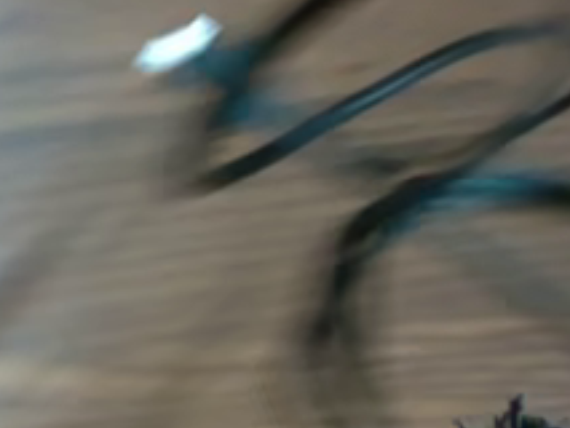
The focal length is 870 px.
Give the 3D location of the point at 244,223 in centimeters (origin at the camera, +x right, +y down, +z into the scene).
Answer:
(-1.7, 0.4, 35.4)

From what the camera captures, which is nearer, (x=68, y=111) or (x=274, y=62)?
(x=68, y=111)

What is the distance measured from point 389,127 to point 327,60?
0.045m

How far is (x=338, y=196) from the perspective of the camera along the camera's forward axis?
1.282ft

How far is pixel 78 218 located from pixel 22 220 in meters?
0.022

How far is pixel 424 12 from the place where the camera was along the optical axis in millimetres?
438

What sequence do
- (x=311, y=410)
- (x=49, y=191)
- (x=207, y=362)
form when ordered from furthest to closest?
(x=311, y=410)
(x=207, y=362)
(x=49, y=191)

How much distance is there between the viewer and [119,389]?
311 millimetres

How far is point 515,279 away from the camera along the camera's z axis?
46.5cm

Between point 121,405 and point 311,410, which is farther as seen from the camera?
point 311,410

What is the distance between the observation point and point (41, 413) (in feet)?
0.950

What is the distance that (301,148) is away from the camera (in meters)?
0.378

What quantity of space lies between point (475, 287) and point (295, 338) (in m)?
0.115

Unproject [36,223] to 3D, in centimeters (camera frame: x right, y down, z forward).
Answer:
(-8.6, 0.4, 29.2)

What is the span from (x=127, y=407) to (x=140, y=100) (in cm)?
11.3

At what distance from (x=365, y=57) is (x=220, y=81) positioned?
0.085m

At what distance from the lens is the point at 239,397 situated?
34.7 centimetres

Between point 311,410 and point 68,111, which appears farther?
point 311,410

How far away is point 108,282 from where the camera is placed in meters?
0.310

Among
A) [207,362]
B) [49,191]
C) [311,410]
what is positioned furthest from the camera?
[311,410]

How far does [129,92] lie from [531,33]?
0.841 ft

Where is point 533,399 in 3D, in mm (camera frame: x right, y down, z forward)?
(115, 89, 466)

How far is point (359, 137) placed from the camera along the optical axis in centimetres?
40.1
